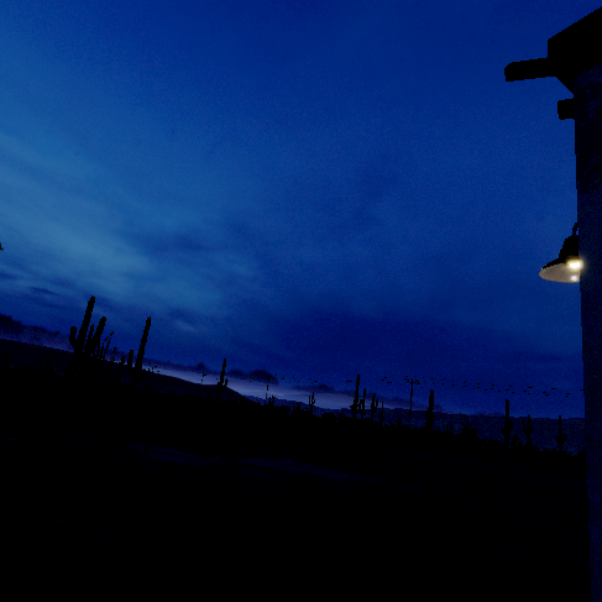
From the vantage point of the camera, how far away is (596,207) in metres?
2.07

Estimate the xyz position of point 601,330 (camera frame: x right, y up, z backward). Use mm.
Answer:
(1323, -134, -1921)

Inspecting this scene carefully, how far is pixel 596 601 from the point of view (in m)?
1.70

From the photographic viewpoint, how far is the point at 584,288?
79.5 inches

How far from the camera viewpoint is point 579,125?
2240mm

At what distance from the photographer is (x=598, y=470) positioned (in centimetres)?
180

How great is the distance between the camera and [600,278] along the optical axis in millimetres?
1978

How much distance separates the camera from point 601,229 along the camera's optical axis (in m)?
2.03

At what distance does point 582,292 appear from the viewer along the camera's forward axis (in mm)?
2019

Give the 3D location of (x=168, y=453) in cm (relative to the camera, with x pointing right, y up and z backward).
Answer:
(-555, -615, -1559)

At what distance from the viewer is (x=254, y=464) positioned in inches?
642
